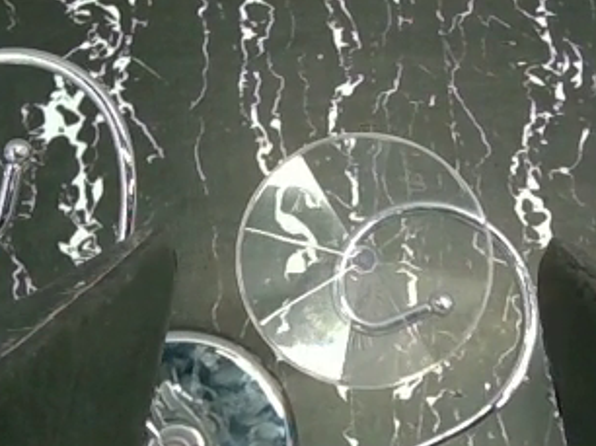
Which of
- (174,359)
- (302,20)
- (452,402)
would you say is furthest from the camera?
(302,20)

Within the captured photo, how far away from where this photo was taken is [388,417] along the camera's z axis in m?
0.502

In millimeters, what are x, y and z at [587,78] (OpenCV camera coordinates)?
(219, -109, 555)

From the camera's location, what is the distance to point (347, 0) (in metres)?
0.549

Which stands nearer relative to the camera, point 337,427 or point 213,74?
point 337,427

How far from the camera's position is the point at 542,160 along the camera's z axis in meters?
0.540

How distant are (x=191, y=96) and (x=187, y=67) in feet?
0.071

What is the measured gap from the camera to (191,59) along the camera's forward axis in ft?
1.743

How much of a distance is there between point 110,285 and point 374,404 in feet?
1.332

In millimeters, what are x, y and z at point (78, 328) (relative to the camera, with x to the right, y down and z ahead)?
(-29, 14, 106)

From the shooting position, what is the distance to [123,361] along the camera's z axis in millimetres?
126

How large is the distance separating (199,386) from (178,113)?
180 mm

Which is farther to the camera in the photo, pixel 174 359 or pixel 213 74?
pixel 213 74

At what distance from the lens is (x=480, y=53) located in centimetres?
55.1

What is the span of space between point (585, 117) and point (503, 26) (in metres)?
0.092

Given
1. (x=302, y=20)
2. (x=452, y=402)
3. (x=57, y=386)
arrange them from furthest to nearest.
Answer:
(x=302, y=20), (x=452, y=402), (x=57, y=386)

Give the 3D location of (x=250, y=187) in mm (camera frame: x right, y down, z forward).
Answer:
(-31, -24, 520)

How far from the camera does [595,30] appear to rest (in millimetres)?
562

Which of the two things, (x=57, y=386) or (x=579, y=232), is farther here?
(x=579, y=232)

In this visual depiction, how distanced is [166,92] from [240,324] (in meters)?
0.164

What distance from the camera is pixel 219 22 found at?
53.8 centimetres

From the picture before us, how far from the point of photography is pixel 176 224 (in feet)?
1.677

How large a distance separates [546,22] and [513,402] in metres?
0.280
